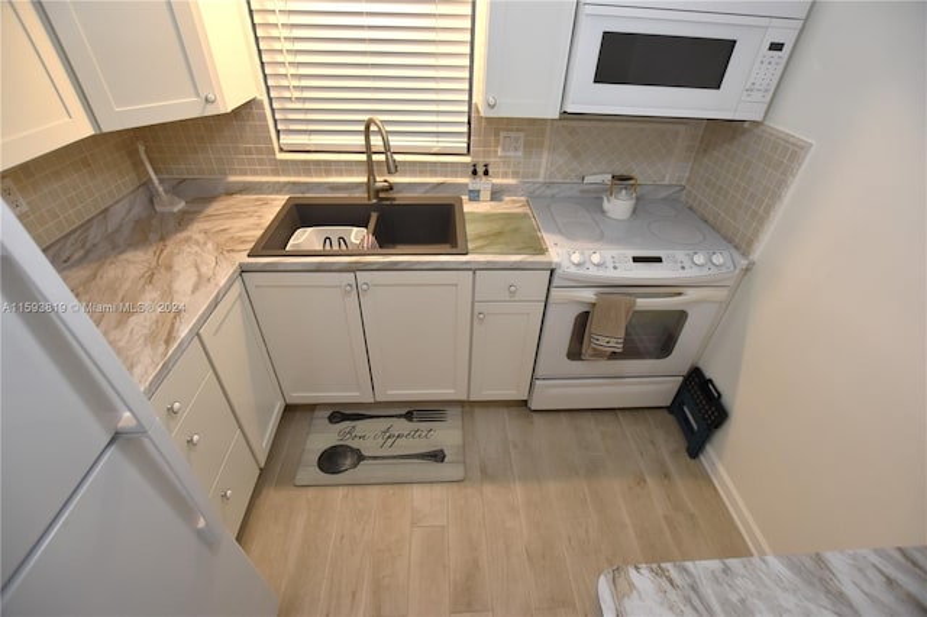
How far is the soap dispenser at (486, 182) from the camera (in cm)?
191.3
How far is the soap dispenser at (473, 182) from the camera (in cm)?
191.0
